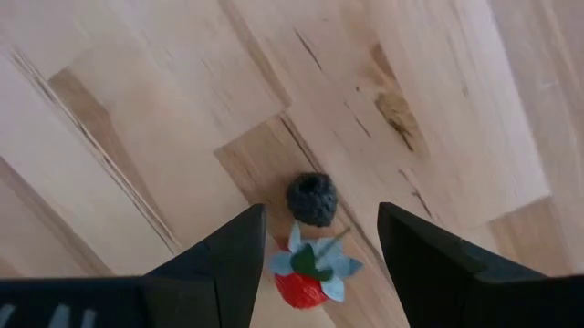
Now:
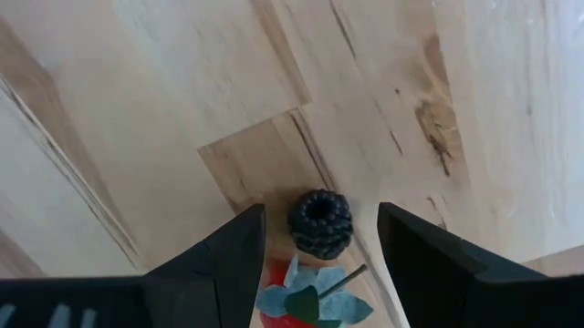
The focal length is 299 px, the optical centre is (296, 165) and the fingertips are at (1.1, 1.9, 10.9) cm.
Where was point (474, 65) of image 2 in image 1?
[412, 61]
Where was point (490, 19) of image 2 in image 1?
[417, 27]
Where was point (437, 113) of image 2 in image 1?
[392, 101]
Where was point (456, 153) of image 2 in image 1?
[414, 132]
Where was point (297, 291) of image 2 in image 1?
[299, 252]
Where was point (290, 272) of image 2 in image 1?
[293, 240]
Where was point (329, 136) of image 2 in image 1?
[311, 129]
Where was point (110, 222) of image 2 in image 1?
[152, 217]
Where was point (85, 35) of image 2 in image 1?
[128, 77]
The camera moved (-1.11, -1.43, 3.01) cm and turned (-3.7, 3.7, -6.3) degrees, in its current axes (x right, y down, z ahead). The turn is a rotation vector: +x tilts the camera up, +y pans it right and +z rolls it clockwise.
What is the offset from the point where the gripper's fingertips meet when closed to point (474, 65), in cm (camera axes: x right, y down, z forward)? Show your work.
Match in image 1: (412, 61)
Lens distortion: small
Corrected for the turn = (412, 61) rotated by (3.7, -3.7, 6.3) degrees = (404, 54)
Parallax in x = 404 - 474 = -70 px
Pixels from centre = 404 - 296 = 108 px
Depth = (focal length · move right - pixels from centre · move ahead) / parallax = (299 · (-1.11) - 108 · 3.01) / (-70) = (-331.89 - 325.08) / (-70) = -656.97 / (-70) = 9.4 cm
Right of the camera = (x - centre x) · depth / focal length = (474 - 296) · 9.4 / 299 = 5.6 cm
Down from the camera = (y - centre y) · depth / focal length = (65 - 165) · 9.4 / 299 = -3.1 cm
Offset = (right, down, depth) - fingertips = (5.6, -3.1, 9.4) - (1.1, 1.9, 10.9) = (4.5, -5.0, -1.5) cm
Between the fingers? no
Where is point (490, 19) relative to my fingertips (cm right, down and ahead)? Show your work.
Match in image 1: (417, 27)
Lens distortion: small
Corrected for the turn = (417, 27) rotated by (3.7, -3.7, 6.3) degrees = (414, 20)
Parallax in x = 414 - 490 = -76 px
Pixels from centre = 414 - 296 = 118 px
Depth = (focal length · move right - pixels from centre · move ahead) / parallax = (299 · (-1.11) - 118 · 3.01) / (-76) = (-331.89 - 355.18) / (-76) = -687.07 / (-76) = 9.0 cm
Right of the camera ≈ 6.0 cm
Down from the camera ≈ -4.5 cm
Offset = (right, down, depth) - fingertips = (6.0, -4.5, 9.0) - (1.1, 1.9, 10.9) = (4.9, -6.4, -1.9) cm
Between the fingers? no
